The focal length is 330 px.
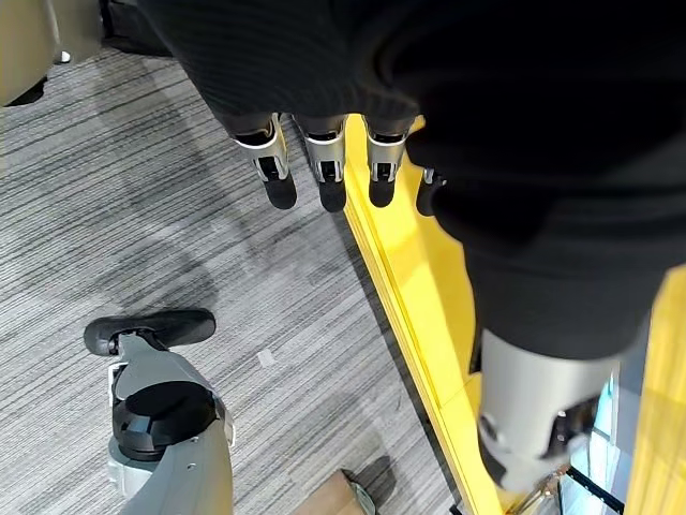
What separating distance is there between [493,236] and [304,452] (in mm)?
843

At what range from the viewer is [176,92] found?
0.548m

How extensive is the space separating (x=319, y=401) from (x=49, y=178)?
63.7 cm

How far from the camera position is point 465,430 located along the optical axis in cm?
79.3

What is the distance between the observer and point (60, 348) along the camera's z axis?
0.542 meters

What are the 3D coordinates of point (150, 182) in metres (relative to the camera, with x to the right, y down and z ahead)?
(-0.327, -0.154, 0.551)

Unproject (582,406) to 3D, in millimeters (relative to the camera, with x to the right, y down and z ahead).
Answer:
(43, 24, 63)

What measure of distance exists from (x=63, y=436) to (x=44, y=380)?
10.6 cm

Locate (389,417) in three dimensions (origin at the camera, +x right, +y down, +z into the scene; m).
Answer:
(0.104, 0.375, 0.892)

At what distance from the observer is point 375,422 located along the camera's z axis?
0.869 metres

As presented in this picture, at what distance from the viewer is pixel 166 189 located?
1.843ft

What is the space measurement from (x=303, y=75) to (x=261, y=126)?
5.1 centimetres

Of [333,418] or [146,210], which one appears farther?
[333,418]

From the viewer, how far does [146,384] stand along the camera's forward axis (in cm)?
34.0

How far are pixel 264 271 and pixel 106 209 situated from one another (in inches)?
10.52

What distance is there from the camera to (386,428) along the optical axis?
894 millimetres

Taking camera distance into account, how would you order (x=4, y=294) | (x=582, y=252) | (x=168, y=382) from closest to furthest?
(x=582, y=252) < (x=168, y=382) < (x=4, y=294)

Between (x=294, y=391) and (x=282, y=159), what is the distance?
0.669 m

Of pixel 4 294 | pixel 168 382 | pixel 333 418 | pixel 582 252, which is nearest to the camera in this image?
pixel 582 252

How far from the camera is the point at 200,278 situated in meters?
0.607

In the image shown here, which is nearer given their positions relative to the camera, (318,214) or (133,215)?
(133,215)

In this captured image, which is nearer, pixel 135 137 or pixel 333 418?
pixel 135 137

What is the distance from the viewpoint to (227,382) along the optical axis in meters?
0.664
